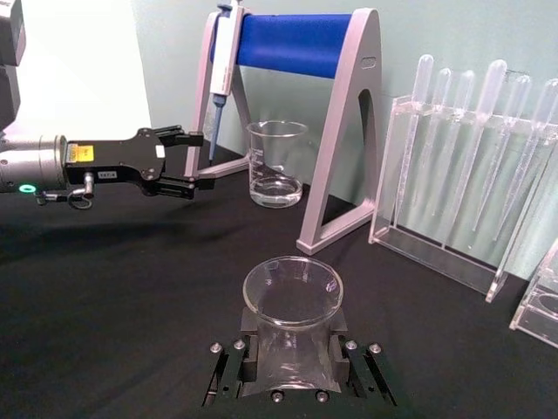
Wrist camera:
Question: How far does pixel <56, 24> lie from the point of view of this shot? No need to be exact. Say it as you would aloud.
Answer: Eight hundred forty-two millimetres.

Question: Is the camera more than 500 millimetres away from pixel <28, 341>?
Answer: Nope.

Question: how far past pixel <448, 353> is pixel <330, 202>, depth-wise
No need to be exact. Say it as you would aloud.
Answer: Two hundred fifty-five millimetres.

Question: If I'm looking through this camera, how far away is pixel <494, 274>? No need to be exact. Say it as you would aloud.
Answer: Three hundred ninety-one millimetres.

